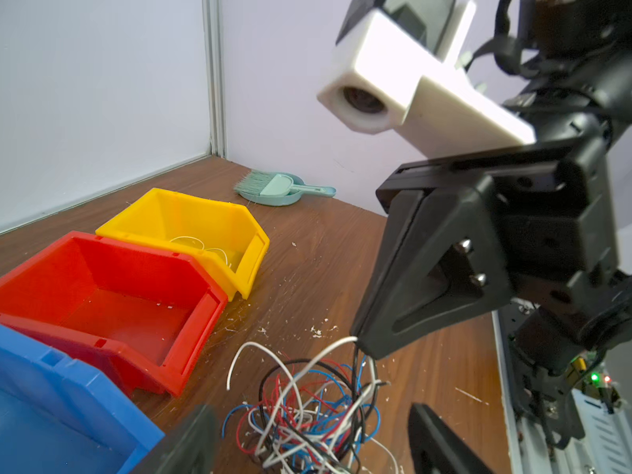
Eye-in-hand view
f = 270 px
**Looking at the image, is the blue plastic bin at [27, 412] situated on the gripper's left or right?**
Left

**Must the end effector translate rightward to align with the yellow bin at [214, 231]?**
No

**Work out whether, in its camera frame, the gripper shifts up or down to point straight at the blue plastic bin at [27, 412].**
Down

**how much distance between gripper fingers and the red bin at [121, 303]
(Unit: m)**
0.331 m

**Tell me how much farther the gripper must advance to line up with the yellow bin at [214, 231]. (Unit: m)**
0.326 m

**How much farther forward along the gripper's axis is the blue plastic bin at [27, 412] than the fingertips (m)?**
0.088 m

